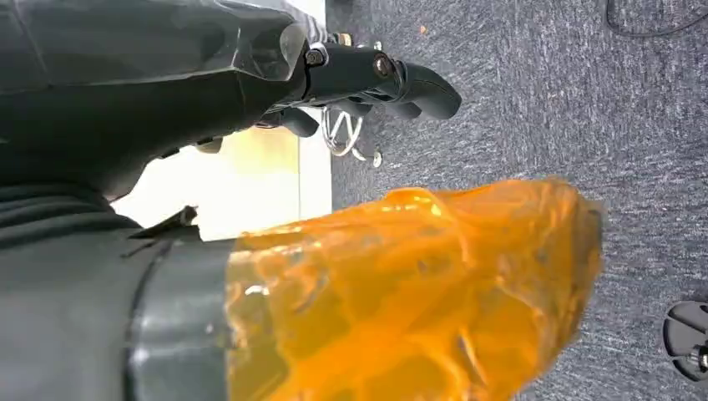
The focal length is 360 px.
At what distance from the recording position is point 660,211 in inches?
16.01

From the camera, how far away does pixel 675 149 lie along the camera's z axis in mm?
394

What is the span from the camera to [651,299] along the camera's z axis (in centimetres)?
41.5

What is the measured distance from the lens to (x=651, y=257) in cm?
41.4

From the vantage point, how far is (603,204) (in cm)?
46.0

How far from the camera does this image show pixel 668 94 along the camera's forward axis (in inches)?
15.72

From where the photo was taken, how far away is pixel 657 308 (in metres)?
0.411
